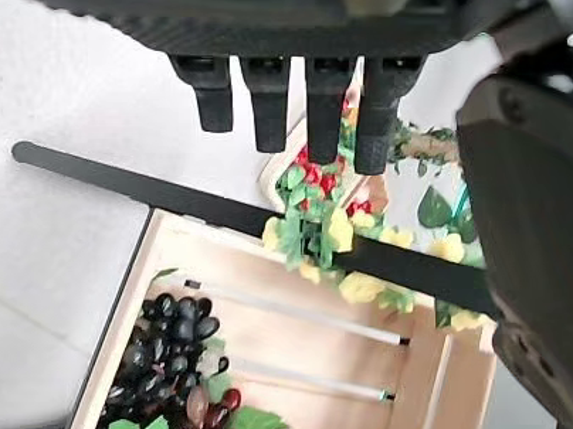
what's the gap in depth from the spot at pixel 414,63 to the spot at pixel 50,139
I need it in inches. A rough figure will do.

About 21 inches.

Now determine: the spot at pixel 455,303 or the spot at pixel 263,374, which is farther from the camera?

I'd go with the spot at pixel 263,374.

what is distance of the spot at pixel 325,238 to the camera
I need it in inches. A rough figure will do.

The depth is 12 inches.

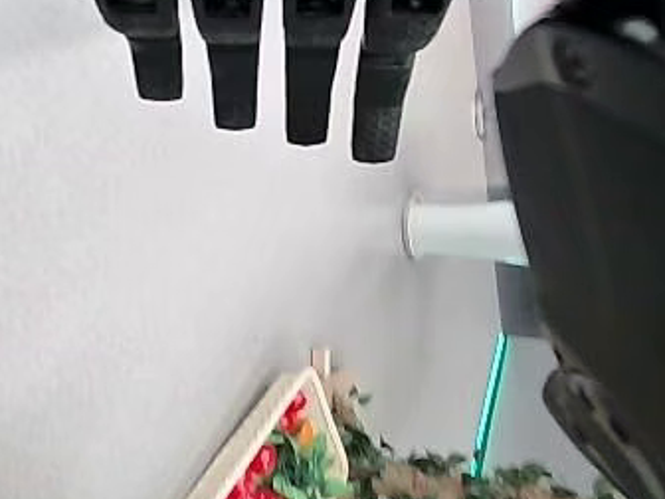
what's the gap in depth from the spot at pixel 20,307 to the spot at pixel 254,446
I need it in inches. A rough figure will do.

About 14 inches.

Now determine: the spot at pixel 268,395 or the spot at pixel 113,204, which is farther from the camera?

I'd go with the spot at pixel 268,395.

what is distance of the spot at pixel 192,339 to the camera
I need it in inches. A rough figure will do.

The depth is 41 inches.

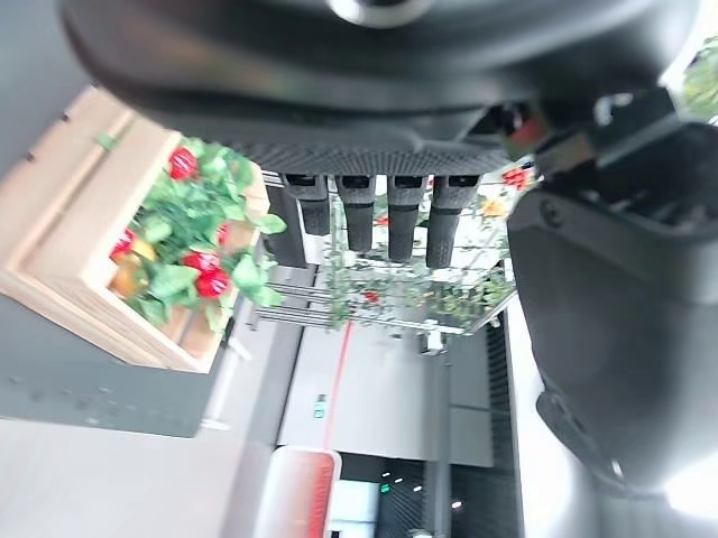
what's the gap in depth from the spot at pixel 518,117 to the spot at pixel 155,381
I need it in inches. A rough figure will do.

About 23 inches.

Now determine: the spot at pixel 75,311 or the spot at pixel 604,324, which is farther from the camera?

I'd go with the spot at pixel 75,311.

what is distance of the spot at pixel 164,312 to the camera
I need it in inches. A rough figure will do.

The depth is 19 inches.

